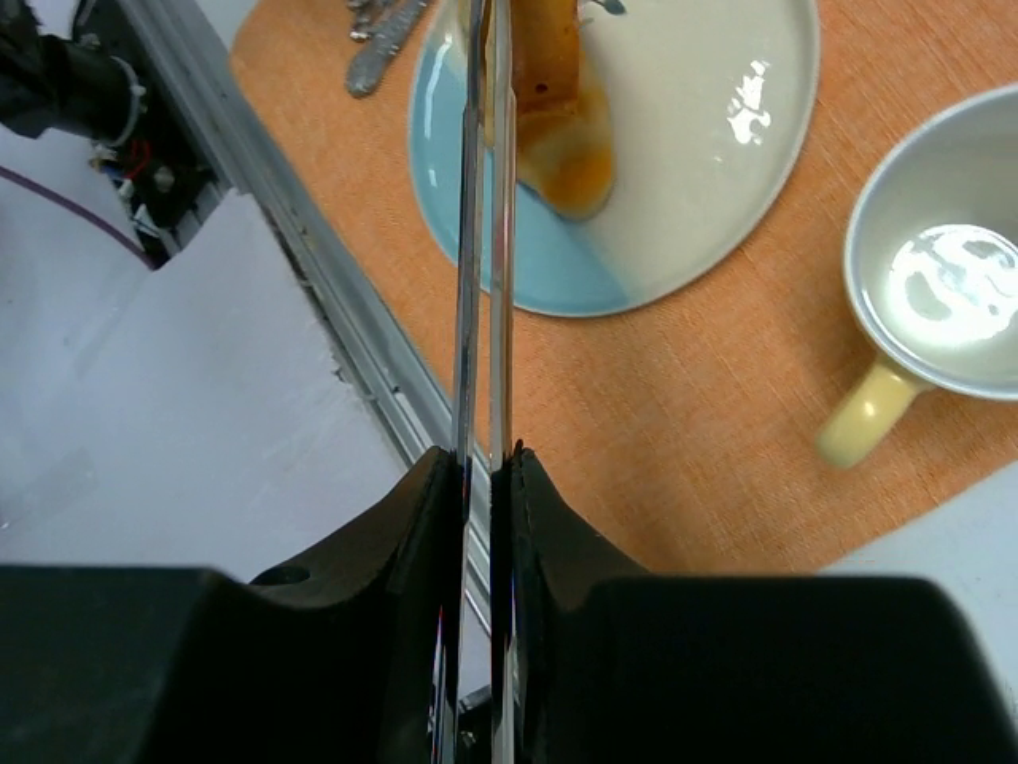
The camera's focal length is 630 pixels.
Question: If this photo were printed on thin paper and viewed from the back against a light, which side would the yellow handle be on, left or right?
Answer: left

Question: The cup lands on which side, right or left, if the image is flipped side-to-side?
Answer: left

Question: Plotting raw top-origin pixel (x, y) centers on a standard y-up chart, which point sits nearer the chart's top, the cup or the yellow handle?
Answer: the yellow handle

